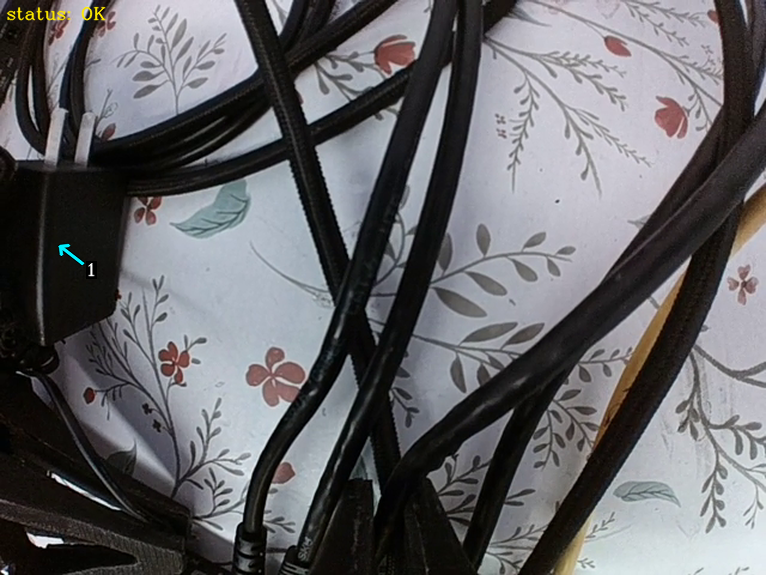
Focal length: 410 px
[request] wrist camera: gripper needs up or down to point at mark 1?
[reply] up
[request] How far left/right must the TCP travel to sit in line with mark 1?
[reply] left by 3.6 inches
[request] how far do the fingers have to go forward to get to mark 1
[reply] approx. 0.9 inches
